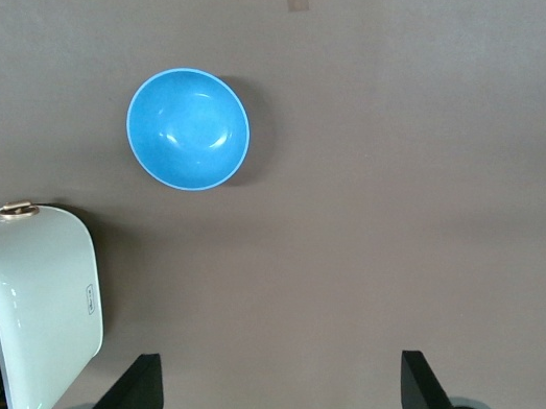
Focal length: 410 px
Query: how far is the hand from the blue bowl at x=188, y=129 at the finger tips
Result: 15.0 in.
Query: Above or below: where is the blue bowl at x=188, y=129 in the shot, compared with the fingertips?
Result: Above.
